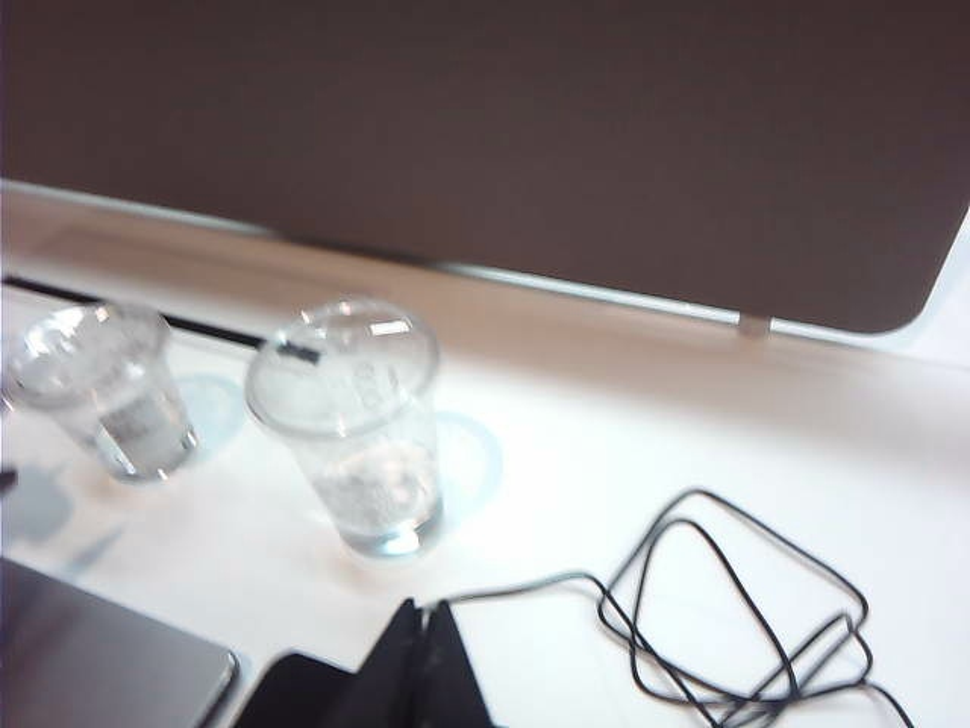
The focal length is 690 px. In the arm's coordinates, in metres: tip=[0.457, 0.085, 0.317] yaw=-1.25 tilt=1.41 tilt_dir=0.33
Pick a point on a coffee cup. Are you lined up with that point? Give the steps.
Coffee cup: at (106, 389)
Where the gripper would land if lowered vertically: below the image
Gap right in the image ≈ -0.235 m
Gap up in the image ≈ 0.247 m
Image right, in the arm's axes = (cos(yaw), sin(yaw)) = (cos(-1.25), sin(-1.25)) = (0.315, -0.949)
Image up, in the arm's axes = (-sin(yaw), cos(yaw)) = (0.949, 0.315)
Move = gap right × image right + gap up × image up = -0.235 × (0.315, -0.949) + 0.247 × (0.949, 0.315) = (0.160, 0.301) m
Goal = tip + move = (0.457, 0.085) + (0.160, 0.301) = (0.617, 0.386) m
Distance to move = √(0.160² + 0.301²) = 0.341 m
Lined up (within 0.02 m)? 0.341 ≥ 0.02, so no
